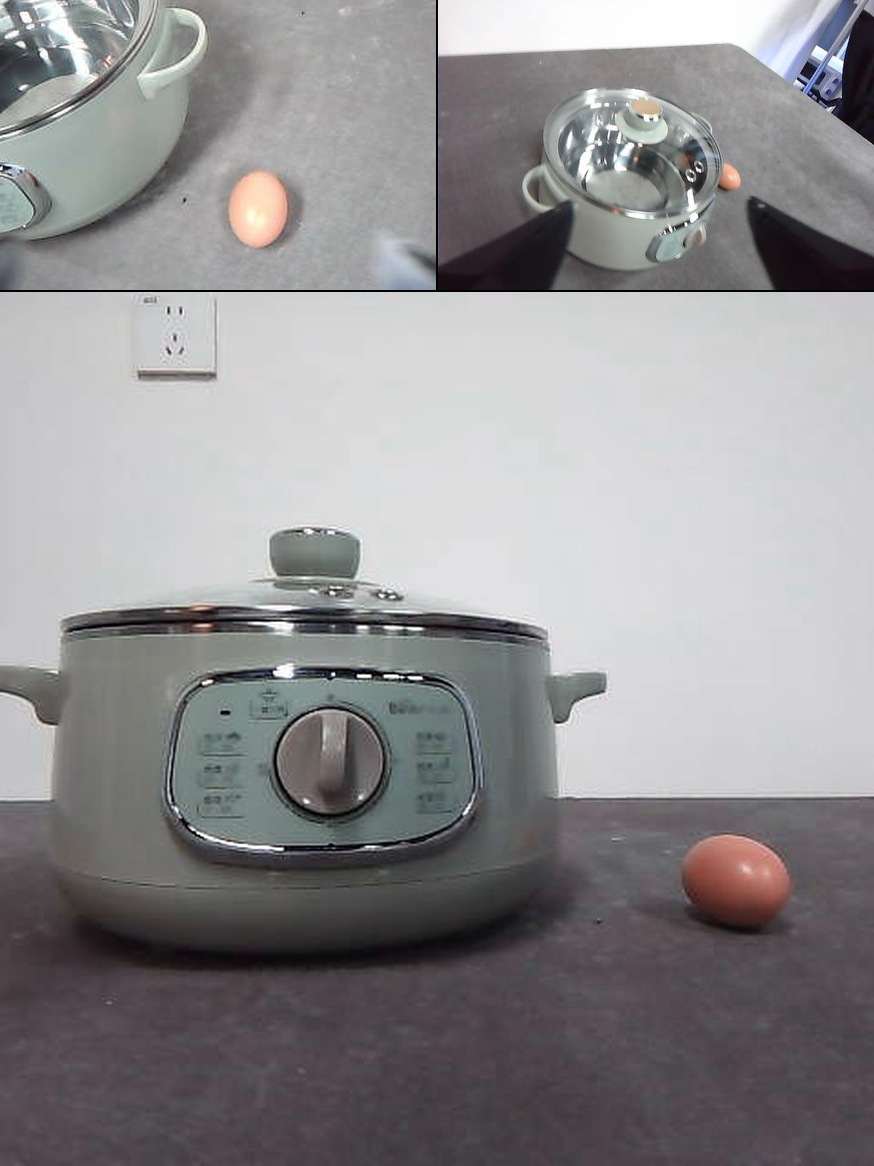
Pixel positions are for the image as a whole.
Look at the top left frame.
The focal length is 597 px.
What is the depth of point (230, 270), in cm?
43.3
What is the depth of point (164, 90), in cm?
42.8
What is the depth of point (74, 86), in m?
0.529
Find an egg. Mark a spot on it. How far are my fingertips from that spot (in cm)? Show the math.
Where the fingertips would meet: pixel (211, 249), depth ≈ 13.4 cm
Egg: pixel (259, 209), depth ≈ 42.0 cm
Forward = object depth − fingertip depth = 42.0 − 13.4 = 28.6 cm
Right of the fingertips ≈ 3.4 cm
Down from the fingertips ≈ 2.7 cm
Total distance = √(forward² + right² + down²) = √(28.6² + 3.4² + 2.7²) = 28.9 cm
